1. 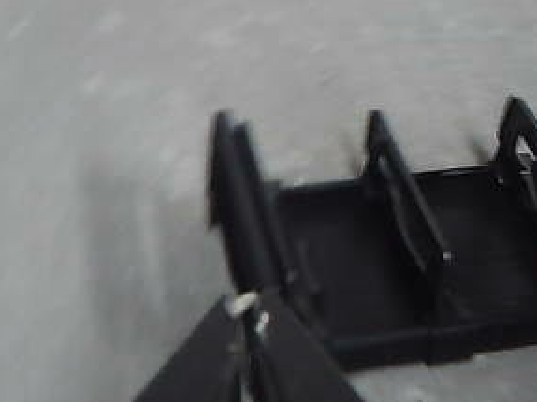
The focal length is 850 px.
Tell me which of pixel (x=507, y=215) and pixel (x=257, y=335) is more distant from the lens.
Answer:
Pixel (x=507, y=215)
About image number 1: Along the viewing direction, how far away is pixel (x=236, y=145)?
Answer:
About 41.9 cm
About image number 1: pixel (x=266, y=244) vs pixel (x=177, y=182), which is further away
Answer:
Pixel (x=177, y=182)
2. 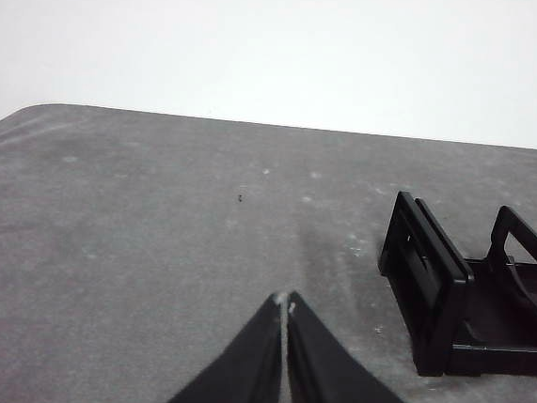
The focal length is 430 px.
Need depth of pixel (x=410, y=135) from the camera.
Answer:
About 72.1 cm
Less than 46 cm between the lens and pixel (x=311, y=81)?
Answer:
No
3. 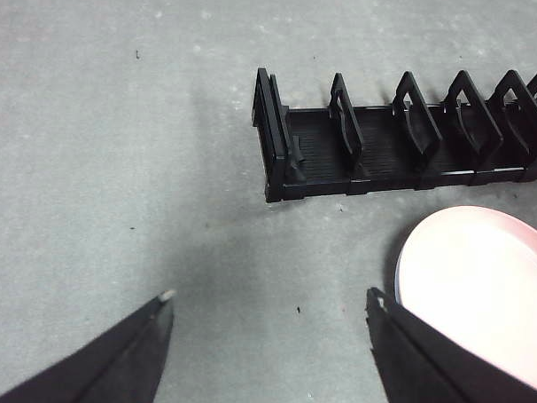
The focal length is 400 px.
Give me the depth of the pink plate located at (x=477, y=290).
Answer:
About 40.0 cm
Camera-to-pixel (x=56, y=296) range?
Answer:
About 35.6 cm
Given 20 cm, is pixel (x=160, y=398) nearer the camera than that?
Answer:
No
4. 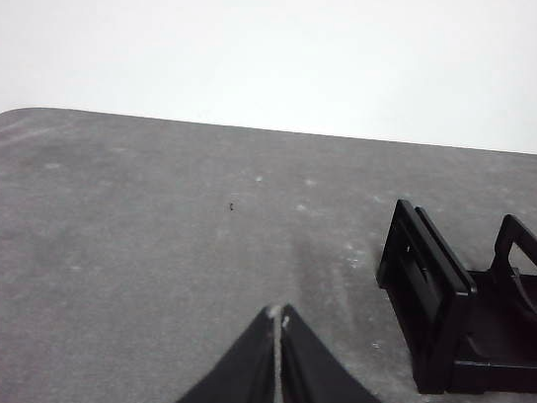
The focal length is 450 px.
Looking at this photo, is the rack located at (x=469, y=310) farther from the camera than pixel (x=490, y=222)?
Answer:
No
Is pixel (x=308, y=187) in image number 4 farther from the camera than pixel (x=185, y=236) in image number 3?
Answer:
Yes
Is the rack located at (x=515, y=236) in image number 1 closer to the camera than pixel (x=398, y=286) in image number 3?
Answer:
No
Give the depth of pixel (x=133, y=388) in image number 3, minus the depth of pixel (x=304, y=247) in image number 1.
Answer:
-37.5 cm
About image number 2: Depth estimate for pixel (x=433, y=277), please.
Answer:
About 28.8 cm
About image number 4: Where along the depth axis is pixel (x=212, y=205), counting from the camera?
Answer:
About 47.1 cm
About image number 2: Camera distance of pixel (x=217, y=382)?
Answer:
About 7.8 cm
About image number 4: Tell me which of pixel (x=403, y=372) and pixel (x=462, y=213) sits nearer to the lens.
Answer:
Pixel (x=403, y=372)
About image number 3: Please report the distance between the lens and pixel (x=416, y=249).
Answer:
About 40.8 cm
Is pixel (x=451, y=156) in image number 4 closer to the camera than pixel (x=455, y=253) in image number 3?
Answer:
No
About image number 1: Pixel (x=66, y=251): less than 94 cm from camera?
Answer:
Yes
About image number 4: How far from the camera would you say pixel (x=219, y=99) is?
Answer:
About 70.0 cm
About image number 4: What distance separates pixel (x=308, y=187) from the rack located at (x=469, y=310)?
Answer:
About 30.8 cm
